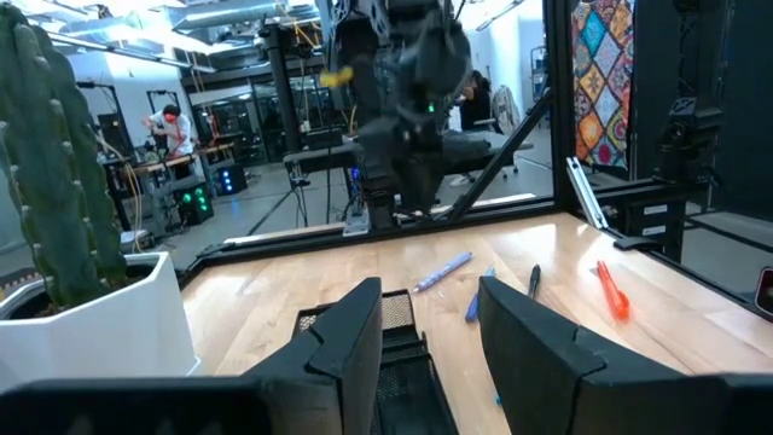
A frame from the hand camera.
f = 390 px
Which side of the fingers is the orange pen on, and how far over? For the orange pen: 24 cm right.
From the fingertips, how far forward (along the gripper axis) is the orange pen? I'd say 27 cm.
